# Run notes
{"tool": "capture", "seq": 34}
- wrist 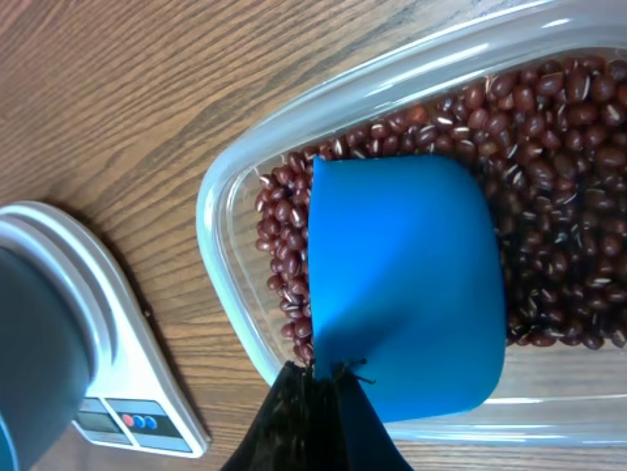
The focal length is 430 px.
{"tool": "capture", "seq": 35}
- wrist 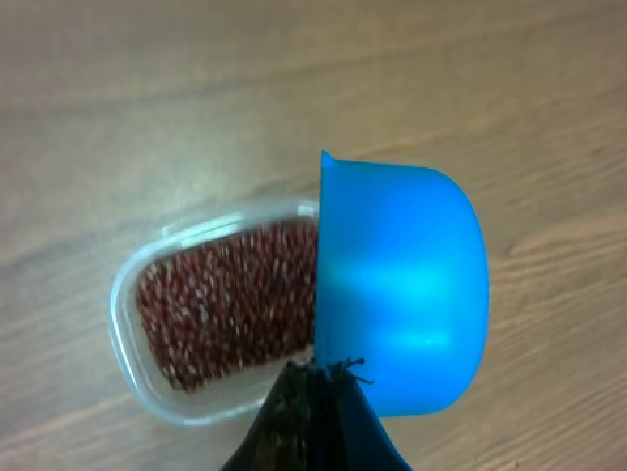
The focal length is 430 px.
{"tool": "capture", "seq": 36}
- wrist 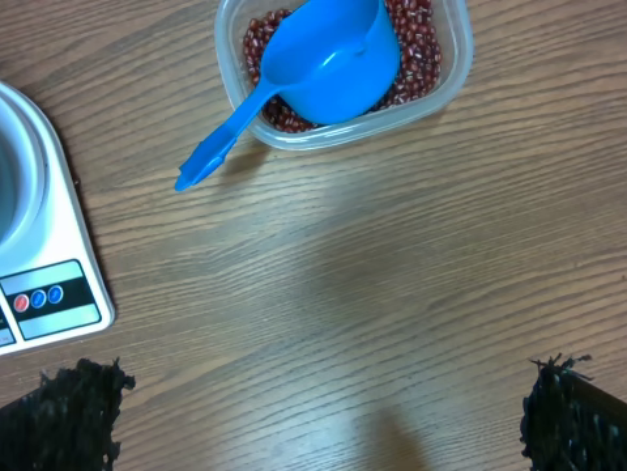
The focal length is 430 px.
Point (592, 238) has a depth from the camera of 34.6 cm.
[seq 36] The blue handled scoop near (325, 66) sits 24.2 cm from the camera.
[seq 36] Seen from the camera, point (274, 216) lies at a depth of 35.1 cm.
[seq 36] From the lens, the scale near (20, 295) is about 34.2 cm away.
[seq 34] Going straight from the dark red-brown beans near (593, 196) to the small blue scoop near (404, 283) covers 6.2 cm.
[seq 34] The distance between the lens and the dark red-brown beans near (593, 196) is 11.6 cm.
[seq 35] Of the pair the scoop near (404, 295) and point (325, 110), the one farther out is point (325, 110).
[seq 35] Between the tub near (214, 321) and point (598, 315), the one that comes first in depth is the tub near (214, 321).
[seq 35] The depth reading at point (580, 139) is 42.2 cm.
